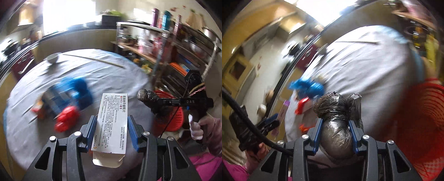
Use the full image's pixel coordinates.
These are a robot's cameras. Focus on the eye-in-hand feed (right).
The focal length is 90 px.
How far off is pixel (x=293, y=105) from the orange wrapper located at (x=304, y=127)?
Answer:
349 mm.
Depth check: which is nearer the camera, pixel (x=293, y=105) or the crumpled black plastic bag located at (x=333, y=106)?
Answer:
The crumpled black plastic bag located at (x=333, y=106).
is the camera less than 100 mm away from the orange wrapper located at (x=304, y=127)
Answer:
No.
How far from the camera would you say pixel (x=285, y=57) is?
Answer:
1348 mm.
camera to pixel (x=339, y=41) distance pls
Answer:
570 mm.
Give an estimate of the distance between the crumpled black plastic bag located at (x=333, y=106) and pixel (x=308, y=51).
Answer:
1218 mm.
